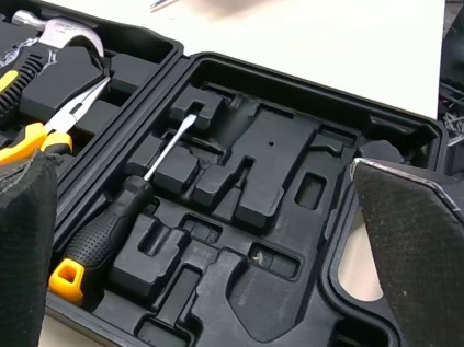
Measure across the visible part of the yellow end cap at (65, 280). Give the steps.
Actual size ~ 2.0 cm
Edges: (65, 299), (67, 259)
Apparent size = sqrt((67 - 65)**2 + (299 - 259)**2) = 40 px
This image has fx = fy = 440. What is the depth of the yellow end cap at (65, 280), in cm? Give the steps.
Distance = focal length * actual size / apparent size = 440 * 2.0 / 40 = 22.0 cm
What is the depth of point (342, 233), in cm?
23.9
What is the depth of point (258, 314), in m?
0.227
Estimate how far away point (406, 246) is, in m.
0.078
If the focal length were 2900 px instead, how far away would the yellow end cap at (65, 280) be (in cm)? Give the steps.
Distance = focal length * actual size / apparent size = 2900 * 2.0 / 40 = 145.0 cm
